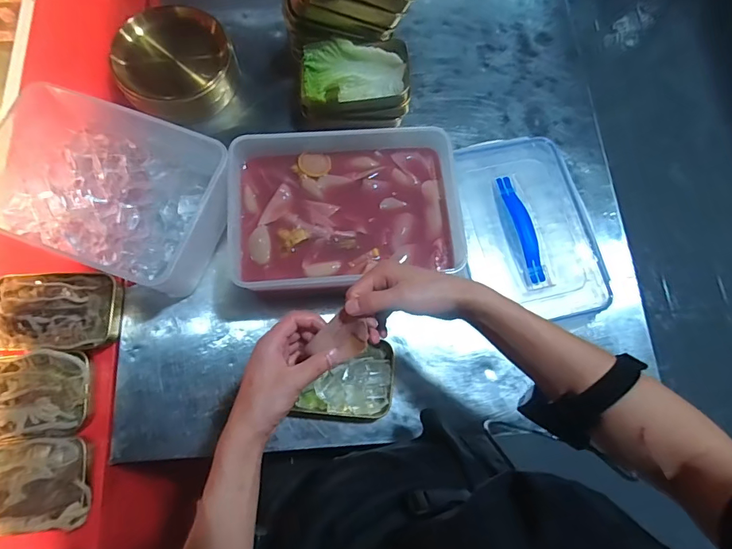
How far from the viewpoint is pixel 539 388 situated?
0.42 m

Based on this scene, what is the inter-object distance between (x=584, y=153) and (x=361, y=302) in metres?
0.58

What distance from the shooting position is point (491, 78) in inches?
31.14

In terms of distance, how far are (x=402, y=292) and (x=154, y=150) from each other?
0.48 m

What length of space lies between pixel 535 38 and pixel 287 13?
491 millimetres

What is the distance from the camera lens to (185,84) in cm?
72.4

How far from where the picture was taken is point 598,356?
386mm

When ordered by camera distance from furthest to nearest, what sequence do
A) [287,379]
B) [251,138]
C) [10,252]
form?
[10,252]
[251,138]
[287,379]

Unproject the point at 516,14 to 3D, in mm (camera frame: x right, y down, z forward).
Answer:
(299, -517, 851)

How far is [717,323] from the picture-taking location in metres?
1.68

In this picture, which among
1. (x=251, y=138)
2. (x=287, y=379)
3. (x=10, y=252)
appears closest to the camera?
(x=287, y=379)

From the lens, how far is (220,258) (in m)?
0.65

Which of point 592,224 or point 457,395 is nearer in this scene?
point 457,395

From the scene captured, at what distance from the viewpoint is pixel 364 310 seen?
16.08 inches

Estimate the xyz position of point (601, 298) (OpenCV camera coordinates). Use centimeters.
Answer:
(36.8, 3.8, 67.1)

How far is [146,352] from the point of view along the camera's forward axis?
61.9 cm

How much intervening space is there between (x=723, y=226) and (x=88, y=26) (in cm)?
210.0

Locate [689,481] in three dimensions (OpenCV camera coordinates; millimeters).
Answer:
(255, 163, 340)

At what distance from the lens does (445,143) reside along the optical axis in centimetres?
59.7

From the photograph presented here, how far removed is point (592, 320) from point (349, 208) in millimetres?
416

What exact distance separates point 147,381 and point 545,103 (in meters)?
0.82

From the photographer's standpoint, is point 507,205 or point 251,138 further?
point 507,205

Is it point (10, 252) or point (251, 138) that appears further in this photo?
point (10, 252)
